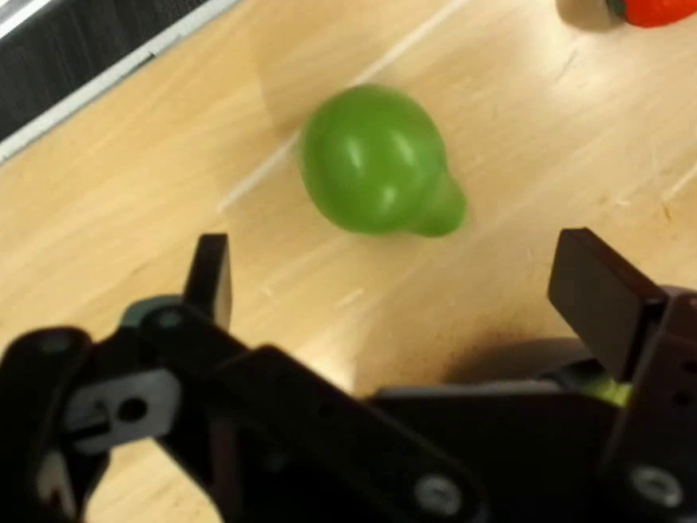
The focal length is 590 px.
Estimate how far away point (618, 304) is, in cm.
12.9
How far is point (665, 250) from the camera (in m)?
0.339
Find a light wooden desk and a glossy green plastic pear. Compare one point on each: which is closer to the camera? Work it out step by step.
Light wooden desk: at (154, 180), depth ≈ 28.8 cm
Glossy green plastic pear: at (372, 159), depth ≈ 22.9 cm
Compare the depths: 22.9 < 28.8
Answer: glossy green plastic pear
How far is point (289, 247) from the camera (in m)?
0.306
